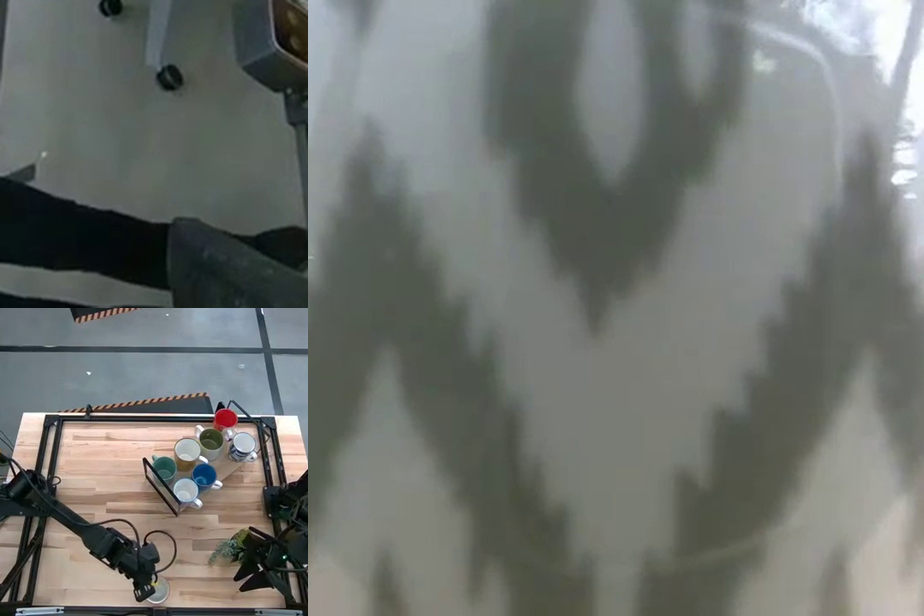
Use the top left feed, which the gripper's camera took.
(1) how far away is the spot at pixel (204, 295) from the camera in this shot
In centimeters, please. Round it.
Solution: Around 9 cm.
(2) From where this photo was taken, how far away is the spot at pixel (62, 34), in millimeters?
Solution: Around 2013 mm.
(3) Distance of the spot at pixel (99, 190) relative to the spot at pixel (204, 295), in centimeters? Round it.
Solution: Around 158 cm.
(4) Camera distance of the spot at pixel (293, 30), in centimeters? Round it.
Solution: Around 39 cm.
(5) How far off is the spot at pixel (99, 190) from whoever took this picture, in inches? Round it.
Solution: Around 65 in.
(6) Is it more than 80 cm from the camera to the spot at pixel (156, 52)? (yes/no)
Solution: Yes.
